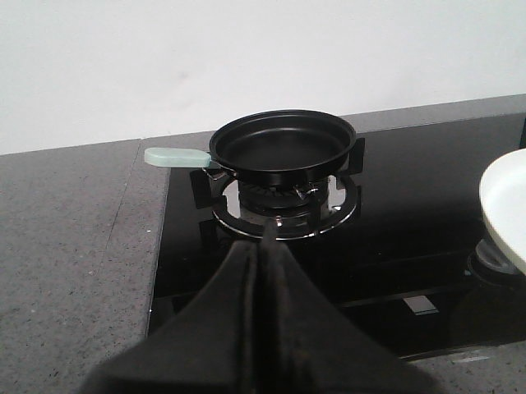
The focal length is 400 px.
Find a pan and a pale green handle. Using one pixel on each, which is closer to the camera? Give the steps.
Pan: at (282, 149), depth ≈ 50.5 cm
Pale green handle: at (170, 158), depth ≈ 37.0 cm
Compare the depths: 37.0 < 50.5
Closer to the camera: pale green handle
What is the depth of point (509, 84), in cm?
78.4
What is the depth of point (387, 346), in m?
0.310
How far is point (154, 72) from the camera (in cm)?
67.4
